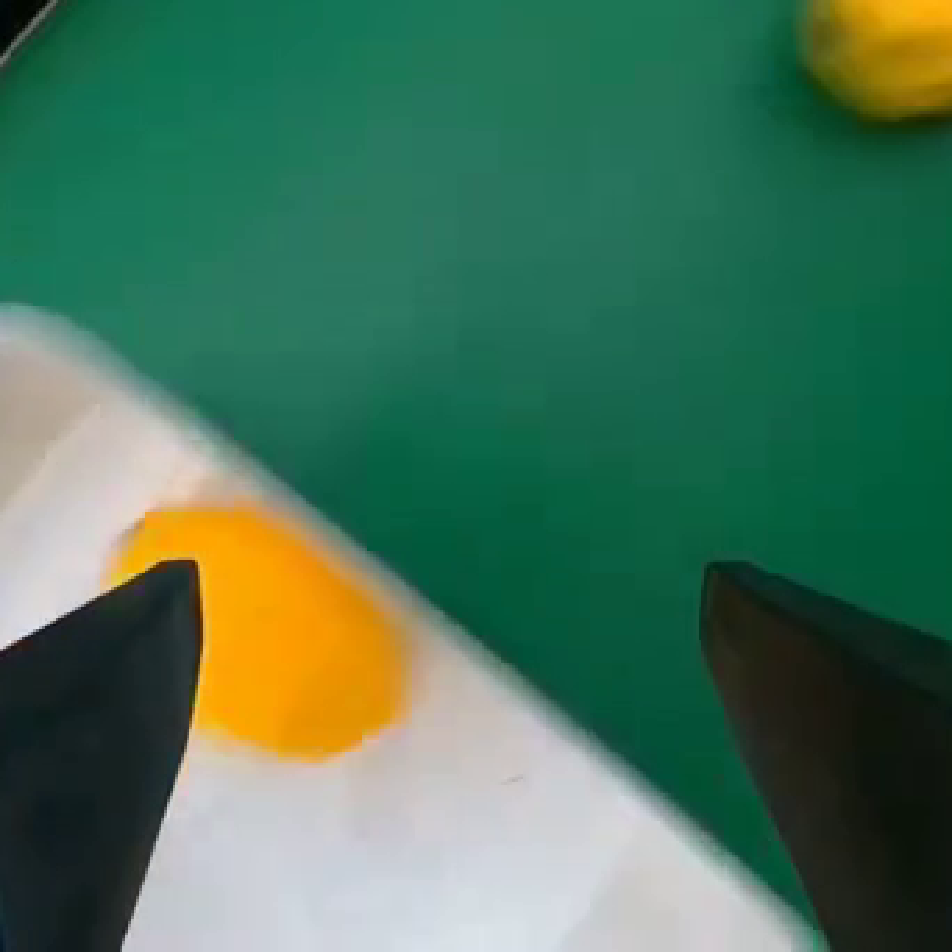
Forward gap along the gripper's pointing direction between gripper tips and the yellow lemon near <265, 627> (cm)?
5.9 cm

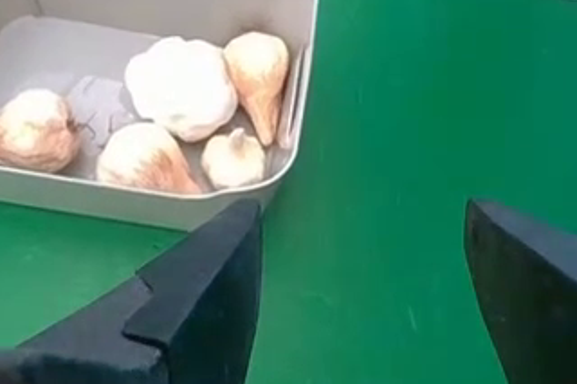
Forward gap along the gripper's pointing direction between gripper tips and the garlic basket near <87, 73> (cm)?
24.8 cm

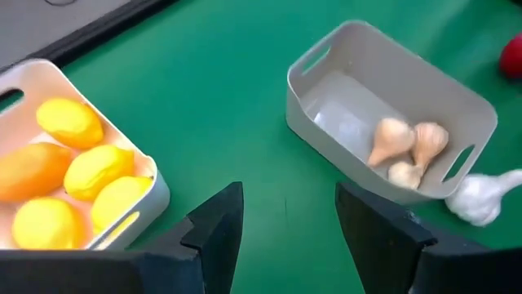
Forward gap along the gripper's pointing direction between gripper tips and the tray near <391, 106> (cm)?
26.5 cm

